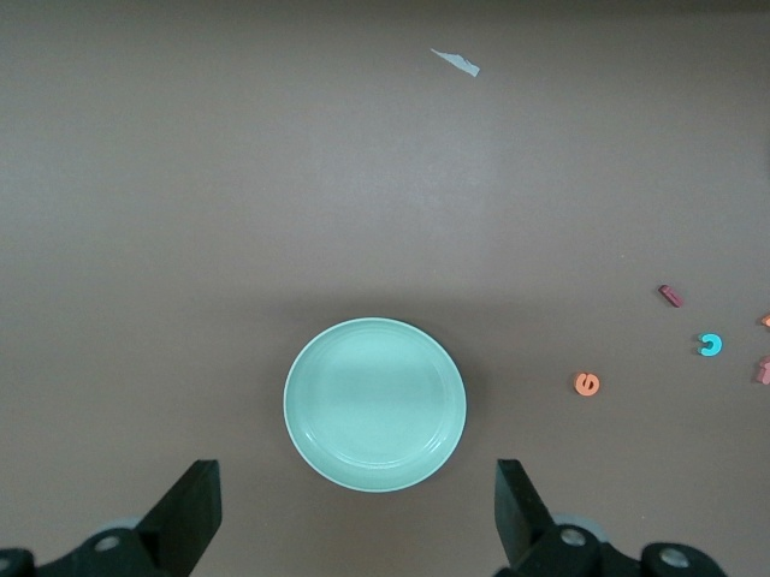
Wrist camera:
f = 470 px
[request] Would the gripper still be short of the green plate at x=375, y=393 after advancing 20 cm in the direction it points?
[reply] yep
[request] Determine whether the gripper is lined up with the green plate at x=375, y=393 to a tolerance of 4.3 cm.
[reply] nope
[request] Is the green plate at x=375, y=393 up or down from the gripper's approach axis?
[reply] down
